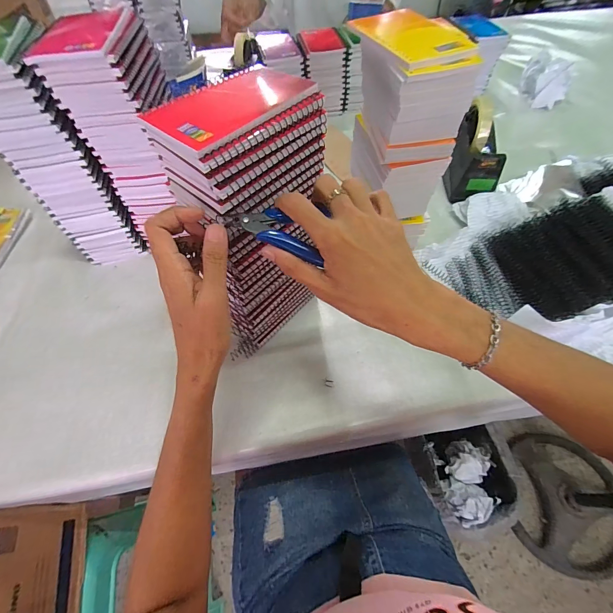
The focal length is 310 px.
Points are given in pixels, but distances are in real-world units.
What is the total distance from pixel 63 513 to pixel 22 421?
0.212 metres

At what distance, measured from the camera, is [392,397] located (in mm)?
400

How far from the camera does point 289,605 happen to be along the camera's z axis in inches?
14.57

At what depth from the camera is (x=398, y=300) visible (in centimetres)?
22.5

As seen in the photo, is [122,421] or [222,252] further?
[122,421]

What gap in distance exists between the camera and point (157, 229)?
24.1 cm

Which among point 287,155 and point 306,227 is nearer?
point 306,227

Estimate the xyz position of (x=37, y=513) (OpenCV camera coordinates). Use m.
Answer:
(-0.393, 0.303, 0.450)

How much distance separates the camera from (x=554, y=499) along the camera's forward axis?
919 mm

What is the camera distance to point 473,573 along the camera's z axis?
2.941ft

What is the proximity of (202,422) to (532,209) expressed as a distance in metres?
0.607

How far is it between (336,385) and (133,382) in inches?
10.91

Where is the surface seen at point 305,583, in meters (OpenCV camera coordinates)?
(-0.001, 0.347, 0.386)

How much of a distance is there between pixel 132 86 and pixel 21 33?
13.2 cm

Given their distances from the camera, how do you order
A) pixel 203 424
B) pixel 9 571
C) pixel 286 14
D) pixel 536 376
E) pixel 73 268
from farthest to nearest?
pixel 286 14 > pixel 73 268 > pixel 9 571 > pixel 203 424 > pixel 536 376

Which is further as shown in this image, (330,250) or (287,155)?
(287,155)

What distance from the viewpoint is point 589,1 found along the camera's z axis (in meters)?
1.584

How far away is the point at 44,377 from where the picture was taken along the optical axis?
0.424 meters

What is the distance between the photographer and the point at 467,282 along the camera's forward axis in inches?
18.92

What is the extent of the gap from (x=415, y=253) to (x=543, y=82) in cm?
57.3

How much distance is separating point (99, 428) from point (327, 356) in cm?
30.9

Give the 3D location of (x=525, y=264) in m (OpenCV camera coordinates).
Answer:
(0.338, -0.065, 0.475)

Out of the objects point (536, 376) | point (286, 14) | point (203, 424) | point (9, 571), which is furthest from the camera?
point (286, 14)
